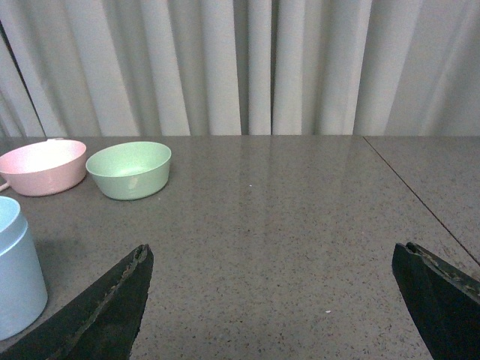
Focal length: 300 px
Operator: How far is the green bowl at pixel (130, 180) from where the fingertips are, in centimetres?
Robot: roughly 32.0 cm
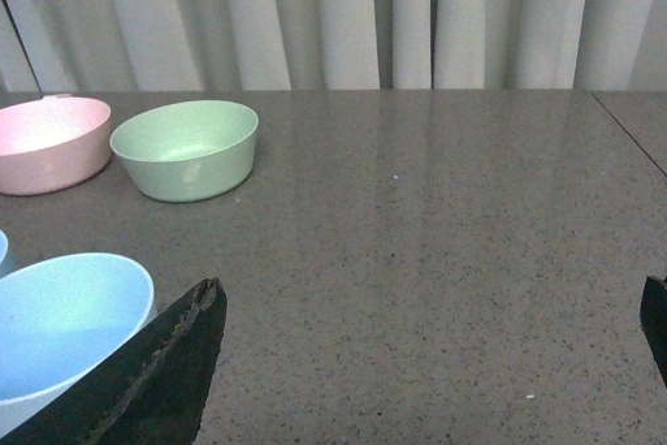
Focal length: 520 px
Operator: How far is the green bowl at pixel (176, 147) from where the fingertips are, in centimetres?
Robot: roughly 42.6 cm
